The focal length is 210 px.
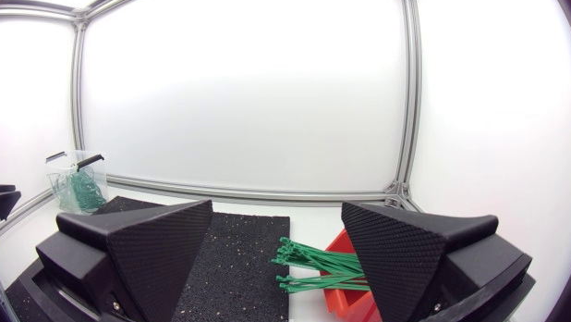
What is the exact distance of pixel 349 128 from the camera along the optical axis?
0.610 metres

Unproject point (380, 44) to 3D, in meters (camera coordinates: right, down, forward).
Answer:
(0.294, -0.351, 0.526)

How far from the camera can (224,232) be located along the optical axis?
1.539 feet

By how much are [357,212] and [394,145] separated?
24.68 inches

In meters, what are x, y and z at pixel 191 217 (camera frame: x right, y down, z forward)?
(-0.040, 0.025, 0.081)

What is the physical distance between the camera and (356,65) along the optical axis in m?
0.552

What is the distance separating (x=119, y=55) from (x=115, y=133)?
1.015ft

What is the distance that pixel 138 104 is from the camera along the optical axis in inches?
23.46

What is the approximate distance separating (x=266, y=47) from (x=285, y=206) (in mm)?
478

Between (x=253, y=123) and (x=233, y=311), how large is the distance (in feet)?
1.624

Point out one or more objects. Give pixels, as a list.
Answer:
- box [348, 296]
- ties [321, 267]

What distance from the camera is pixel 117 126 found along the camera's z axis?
621 mm

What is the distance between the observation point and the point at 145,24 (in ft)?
1.654

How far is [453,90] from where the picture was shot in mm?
371

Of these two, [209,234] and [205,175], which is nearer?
[209,234]

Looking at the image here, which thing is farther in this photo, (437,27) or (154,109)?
(154,109)

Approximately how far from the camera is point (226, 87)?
581 mm

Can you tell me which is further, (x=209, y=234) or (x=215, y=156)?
(x=215, y=156)
